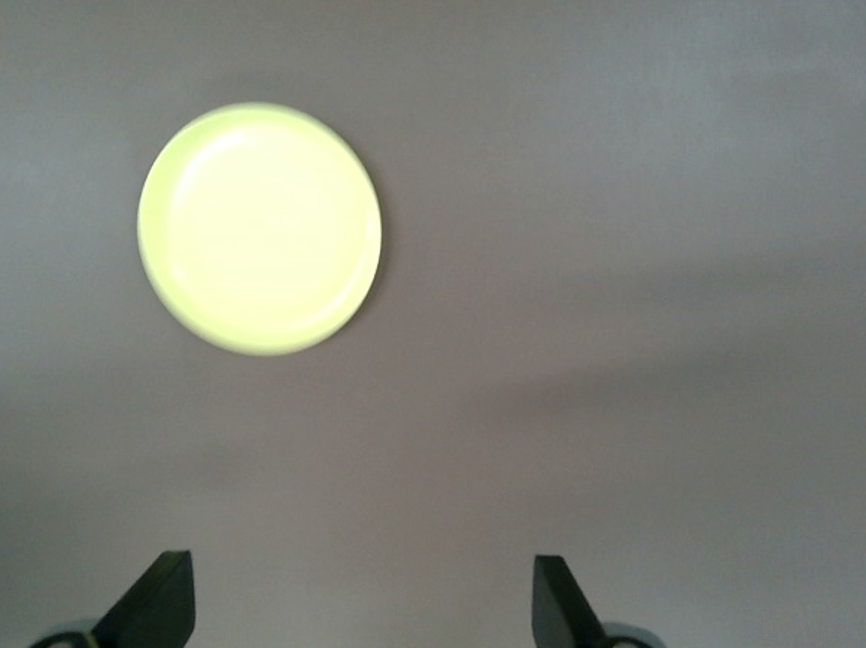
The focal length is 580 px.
The estimated depth of the yellow plate near 260,212 from the camera is 44.7 centimetres.
The width across the yellow plate near 260,212 works out to 18.3 centimetres.
